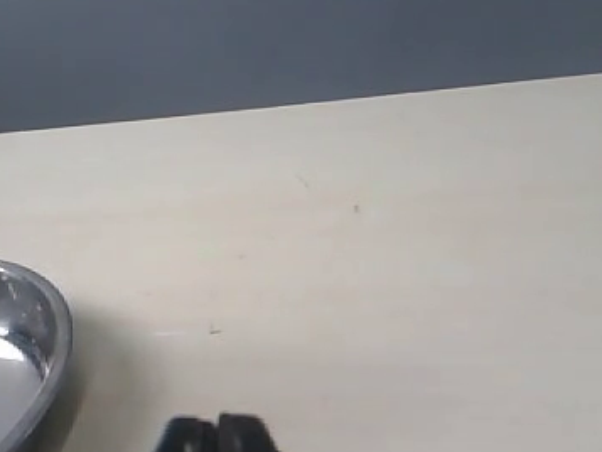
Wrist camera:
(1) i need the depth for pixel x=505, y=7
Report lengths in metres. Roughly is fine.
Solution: about 0.79 metres
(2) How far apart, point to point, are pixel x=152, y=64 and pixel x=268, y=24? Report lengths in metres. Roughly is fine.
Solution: about 0.14 metres
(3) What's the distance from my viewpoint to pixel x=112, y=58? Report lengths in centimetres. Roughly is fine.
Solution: about 90 centimetres
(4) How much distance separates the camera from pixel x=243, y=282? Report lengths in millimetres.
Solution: about 448 millimetres
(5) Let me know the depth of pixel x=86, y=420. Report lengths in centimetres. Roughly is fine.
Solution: about 37 centimetres
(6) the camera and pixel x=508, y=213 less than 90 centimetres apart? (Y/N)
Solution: Y
